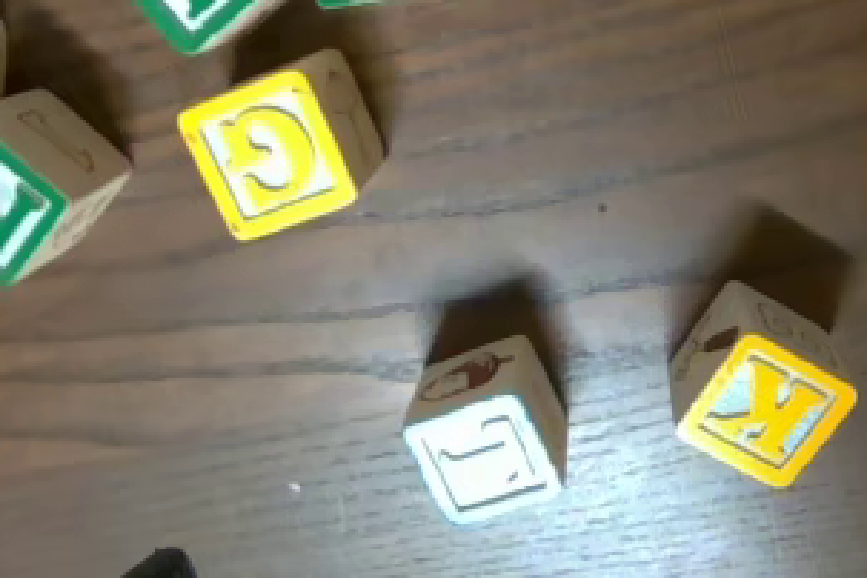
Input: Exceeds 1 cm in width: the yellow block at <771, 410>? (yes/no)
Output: yes
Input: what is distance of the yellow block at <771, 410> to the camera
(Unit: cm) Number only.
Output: 20.5
